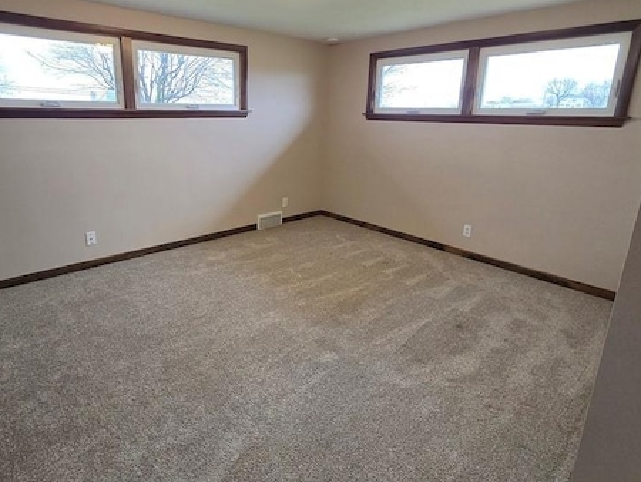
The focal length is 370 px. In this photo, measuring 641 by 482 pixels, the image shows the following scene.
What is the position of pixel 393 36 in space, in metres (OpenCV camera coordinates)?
(0.79, -2.31, 4.06)

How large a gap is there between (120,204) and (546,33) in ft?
13.3

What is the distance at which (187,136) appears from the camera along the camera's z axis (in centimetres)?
362

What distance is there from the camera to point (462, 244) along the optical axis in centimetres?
412

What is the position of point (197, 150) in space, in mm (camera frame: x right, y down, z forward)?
(-1345, -983, 3753)

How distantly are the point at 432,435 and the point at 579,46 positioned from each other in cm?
315

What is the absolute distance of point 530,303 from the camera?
3.20 metres

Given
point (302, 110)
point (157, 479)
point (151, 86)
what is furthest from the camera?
point (302, 110)

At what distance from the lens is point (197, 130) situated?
3686 millimetres

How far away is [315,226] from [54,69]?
3287 mm

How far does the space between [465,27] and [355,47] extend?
52.4 inches

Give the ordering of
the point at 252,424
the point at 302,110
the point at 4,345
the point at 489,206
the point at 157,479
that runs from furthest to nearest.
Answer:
the point at 302,110, the point at 489,206, the point at 4,345, the point at 252,424, the point at 157,479

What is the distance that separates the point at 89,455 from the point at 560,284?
12.2 feet

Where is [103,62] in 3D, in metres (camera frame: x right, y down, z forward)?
(-1.92, -1.58, 2.90)

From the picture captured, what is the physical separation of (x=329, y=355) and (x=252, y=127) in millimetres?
2866

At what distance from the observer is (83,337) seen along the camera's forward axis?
2288 mm

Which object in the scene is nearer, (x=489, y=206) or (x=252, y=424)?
(x=252, y=424)

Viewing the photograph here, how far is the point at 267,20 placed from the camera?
3424mm

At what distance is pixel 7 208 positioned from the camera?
8.70ft

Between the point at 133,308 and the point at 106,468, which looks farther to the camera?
the point at 133,308

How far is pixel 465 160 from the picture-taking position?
389 centimetres

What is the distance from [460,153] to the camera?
3.90m

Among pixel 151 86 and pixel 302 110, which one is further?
pixel 302 110
